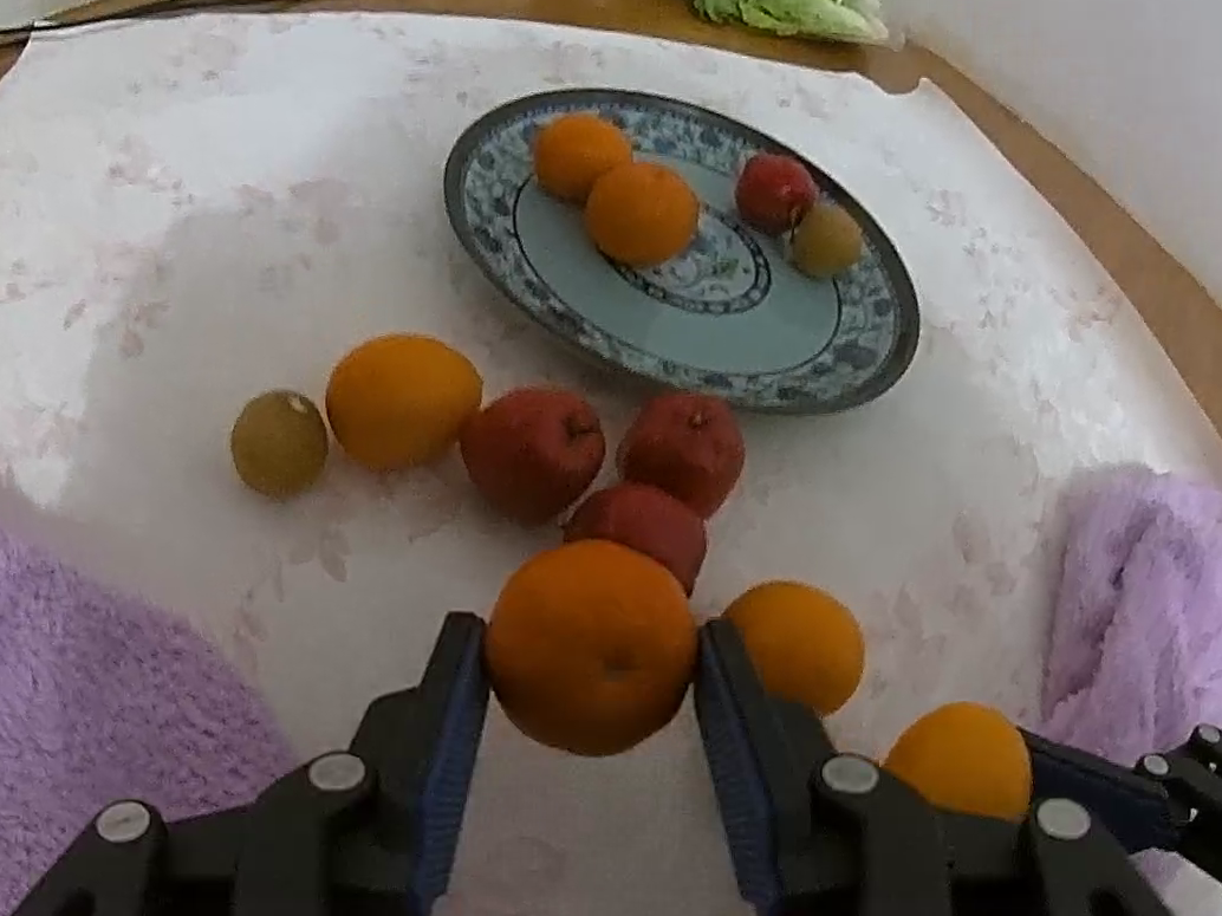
<question>In the real world, how wide is the orange near (591, 631)?</question>
<answer>32 millimeters</answer>
<question>Guess how far the orange near (591, 631) is from the lens.
A: 105 millimeters
B: 218 millimeters</question>
<answer>A</answer>
<question>Quick one: depth of the blue patterned plate?
A: 602 millimeters
B: 374 millimeters
C: 232 millimeters
D: 969 millimeters</question>
<answer>C</answer>
